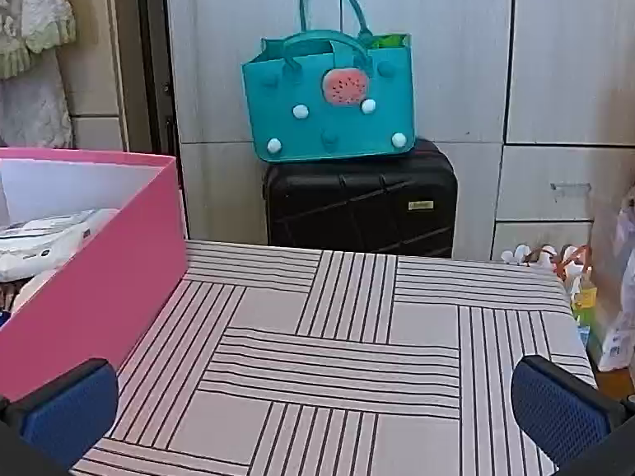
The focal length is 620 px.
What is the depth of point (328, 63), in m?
1.04
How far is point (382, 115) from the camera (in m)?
1.08
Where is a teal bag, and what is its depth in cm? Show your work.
Position in the image: (326, 94)
Edge pixels: (242, 67), (411, 55)
Size in the image = sqrt((411 - 242)**2 + (67 - 55)**2) = 169 px
True size ~ 29.5 cm
Distance = focal length * true size / size in the image = 620 * 29.5 / 169 = 108.2 cm
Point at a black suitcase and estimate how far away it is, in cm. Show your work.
Position in the image: (376, 202)
Edge pixels: (263, 192), (456, 198)
Size in the image = sqrt((456 - 263)**2 + (198 - 192)**2) = 193 px
True size ~ 35.1 cm
Distance = focal length * true size / size in the image = 620 * 35.1 / 193 = 112.8 cm
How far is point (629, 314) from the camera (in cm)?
124.9
